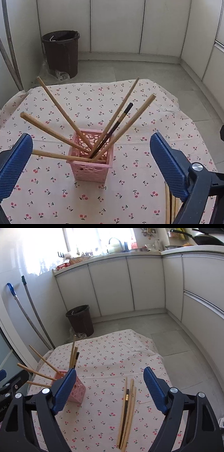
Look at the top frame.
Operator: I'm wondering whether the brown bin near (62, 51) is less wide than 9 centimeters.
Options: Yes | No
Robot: No
